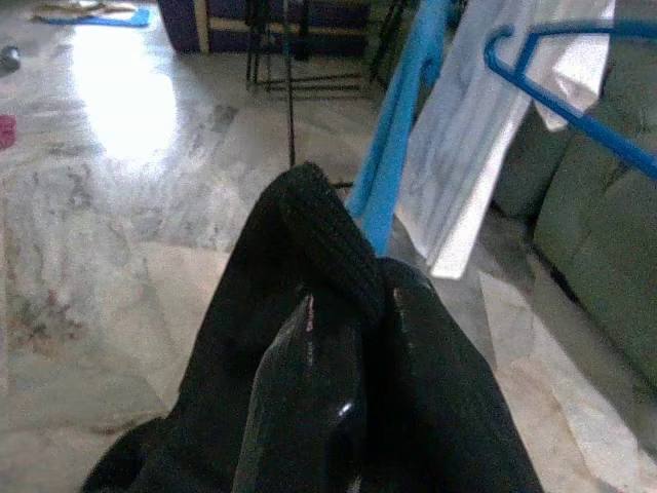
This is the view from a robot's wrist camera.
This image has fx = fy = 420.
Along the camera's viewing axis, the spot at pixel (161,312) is 36.4in out.
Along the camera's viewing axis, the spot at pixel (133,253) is 40.9in out.
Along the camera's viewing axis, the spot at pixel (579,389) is 36.5in out.
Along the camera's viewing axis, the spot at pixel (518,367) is 37.2in out.
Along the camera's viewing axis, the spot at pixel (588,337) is 40.5in out.
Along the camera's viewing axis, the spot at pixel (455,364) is 2.4in out.
